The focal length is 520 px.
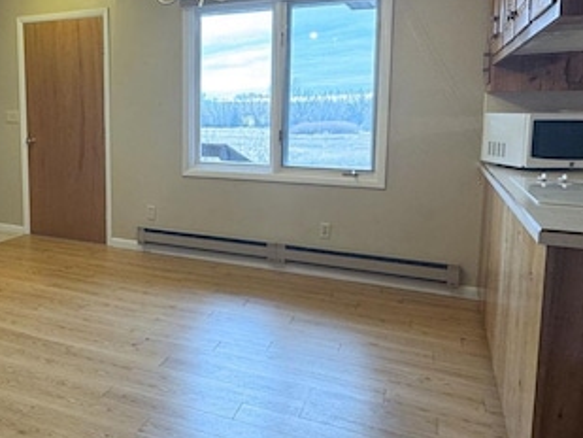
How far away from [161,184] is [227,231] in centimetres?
67

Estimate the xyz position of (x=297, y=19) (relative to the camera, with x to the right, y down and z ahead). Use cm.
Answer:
(3, -143, 369)

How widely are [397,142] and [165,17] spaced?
6.40 ft

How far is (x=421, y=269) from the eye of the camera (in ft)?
12.1

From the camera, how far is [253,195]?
3.93 m

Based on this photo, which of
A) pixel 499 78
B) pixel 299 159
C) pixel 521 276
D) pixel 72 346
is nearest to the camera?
pixel 521 276

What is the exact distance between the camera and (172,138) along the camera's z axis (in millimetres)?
4021

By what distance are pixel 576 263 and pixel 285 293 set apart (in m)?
2.05

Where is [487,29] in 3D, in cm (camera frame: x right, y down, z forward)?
(114, -116, 337)

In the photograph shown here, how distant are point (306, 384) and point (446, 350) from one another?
0.83 meters

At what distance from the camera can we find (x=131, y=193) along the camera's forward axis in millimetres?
4208

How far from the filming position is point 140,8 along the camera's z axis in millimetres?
3838

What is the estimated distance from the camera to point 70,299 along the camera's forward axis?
10.3 ft

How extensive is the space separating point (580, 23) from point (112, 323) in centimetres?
250

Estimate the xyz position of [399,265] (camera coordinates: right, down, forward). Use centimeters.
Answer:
(66, 28, 374)

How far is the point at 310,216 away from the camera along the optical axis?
3862 mm

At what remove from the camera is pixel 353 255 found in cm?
381

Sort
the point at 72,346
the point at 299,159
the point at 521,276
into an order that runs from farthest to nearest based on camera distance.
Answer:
the point at 299,159 → the point at 72,346 → the point at 521,276

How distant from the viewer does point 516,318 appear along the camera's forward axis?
7.00 feet

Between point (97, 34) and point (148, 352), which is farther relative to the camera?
point (97, 34)

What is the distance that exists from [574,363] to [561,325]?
0.11 m

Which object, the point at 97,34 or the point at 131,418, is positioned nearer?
the point at 131,418

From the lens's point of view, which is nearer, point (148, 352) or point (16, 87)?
point (148, 352)
